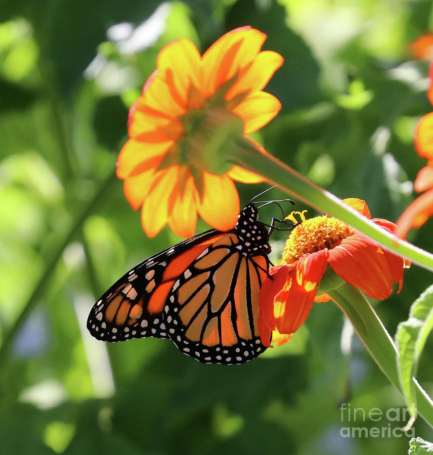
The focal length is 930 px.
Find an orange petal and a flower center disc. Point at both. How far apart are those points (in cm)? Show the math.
Orange petal: at (299, 291), depth: about 21.3 cm
Flower center disc: at (314, 236), depth: about 23.0 cm
Difference in the image plane: about 1.4 cm
Depth difference = 23.0 - 21.3 = 1.7 cm
Distance = sqrt(difference in the image plane^2 + depth difference^2) = sqrt(1.4^2 + 1.7^2) = 2.2 cm
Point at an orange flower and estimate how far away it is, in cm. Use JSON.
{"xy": [197, 131], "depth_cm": 21.5}
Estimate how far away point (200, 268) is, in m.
0.310
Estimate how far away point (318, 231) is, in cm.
23.1
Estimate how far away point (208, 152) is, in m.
0.212
